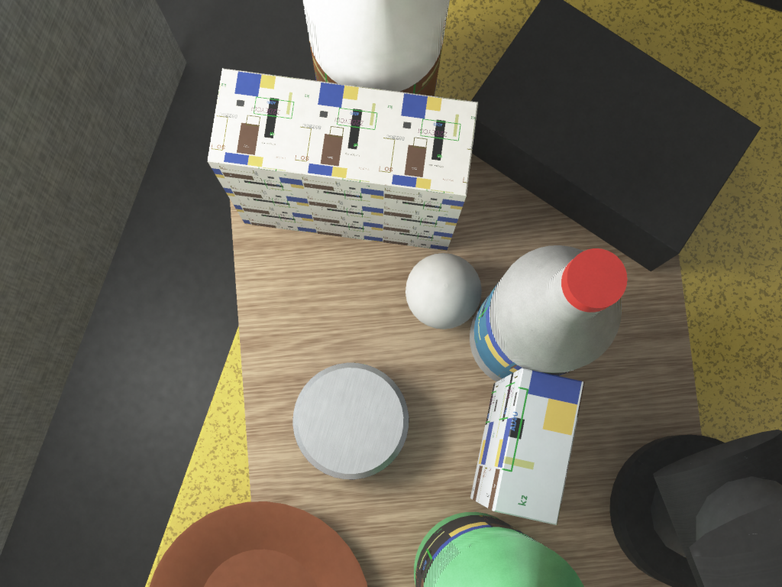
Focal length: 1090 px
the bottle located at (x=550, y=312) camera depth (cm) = 60
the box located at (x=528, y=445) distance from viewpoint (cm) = 66
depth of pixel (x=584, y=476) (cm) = 82
